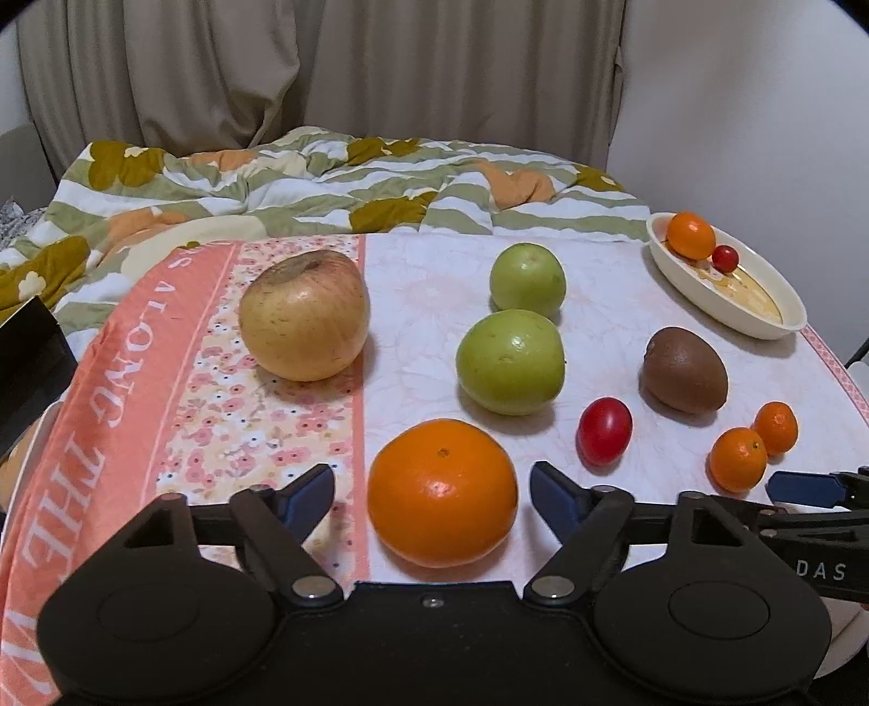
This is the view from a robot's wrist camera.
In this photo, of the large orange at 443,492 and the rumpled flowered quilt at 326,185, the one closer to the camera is the large orange.
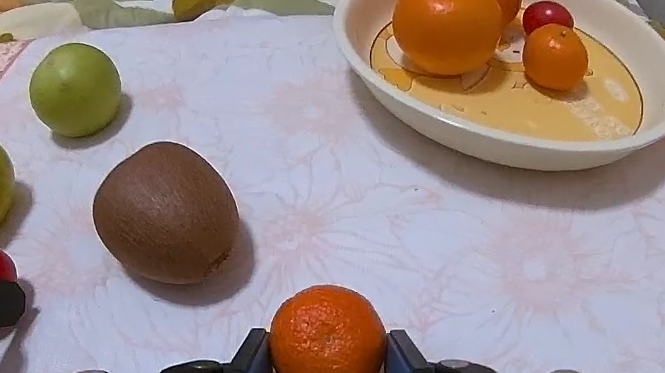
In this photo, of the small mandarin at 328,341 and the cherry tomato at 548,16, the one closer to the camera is the small mandarin.
